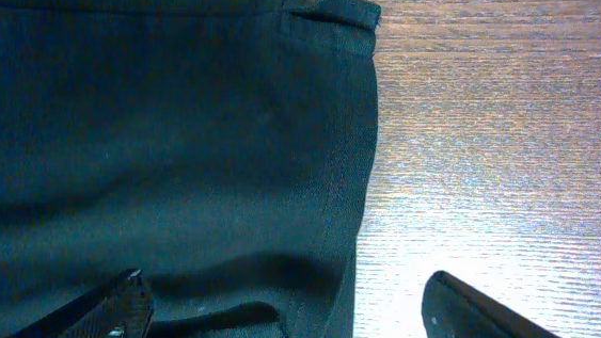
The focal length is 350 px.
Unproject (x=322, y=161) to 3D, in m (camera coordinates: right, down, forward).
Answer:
(0.010, -0.004, 0.162)

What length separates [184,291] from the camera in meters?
0.171

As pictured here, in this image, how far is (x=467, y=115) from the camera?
0.161 metres

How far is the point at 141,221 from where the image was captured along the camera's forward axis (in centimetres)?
16.5

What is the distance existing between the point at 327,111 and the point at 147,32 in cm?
9.4

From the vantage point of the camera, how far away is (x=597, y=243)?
16.7 centimetres

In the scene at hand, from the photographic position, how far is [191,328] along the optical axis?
174mm

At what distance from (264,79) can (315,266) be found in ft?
0.302

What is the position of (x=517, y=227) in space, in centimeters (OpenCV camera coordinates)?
(10.2, 2.8, 16.7)

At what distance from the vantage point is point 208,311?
0.565ft

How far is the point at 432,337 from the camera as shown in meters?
0.093

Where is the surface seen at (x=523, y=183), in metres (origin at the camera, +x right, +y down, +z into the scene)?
(0.103, 0.007, 0.164)

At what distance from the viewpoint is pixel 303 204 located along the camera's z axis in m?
0.162

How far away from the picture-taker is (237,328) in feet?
0.569

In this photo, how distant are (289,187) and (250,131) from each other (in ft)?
0.104

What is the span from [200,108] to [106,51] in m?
0.054

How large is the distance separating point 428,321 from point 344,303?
82 millimetres

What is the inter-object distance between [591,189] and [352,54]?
0.414ft
